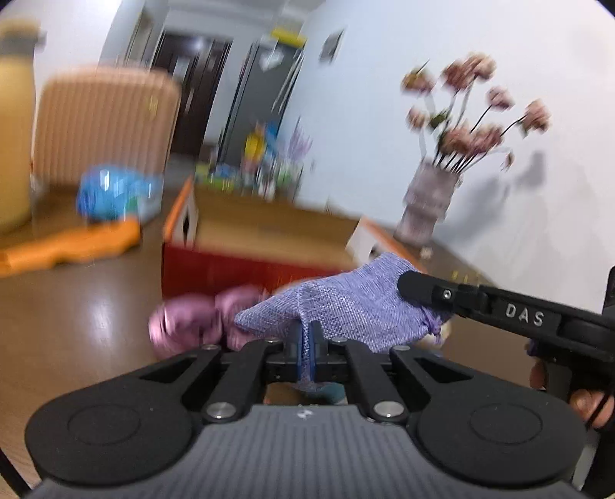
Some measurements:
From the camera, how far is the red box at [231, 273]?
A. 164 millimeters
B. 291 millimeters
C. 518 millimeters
B.
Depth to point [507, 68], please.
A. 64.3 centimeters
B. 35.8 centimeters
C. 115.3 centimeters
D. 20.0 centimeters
A.
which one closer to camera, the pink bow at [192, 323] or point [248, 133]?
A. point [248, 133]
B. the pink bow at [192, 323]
B.
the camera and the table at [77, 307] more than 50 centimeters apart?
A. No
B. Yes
A.
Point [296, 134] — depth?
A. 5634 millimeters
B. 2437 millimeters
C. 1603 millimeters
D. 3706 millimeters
B.
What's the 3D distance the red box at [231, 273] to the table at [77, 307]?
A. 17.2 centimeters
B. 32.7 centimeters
A.
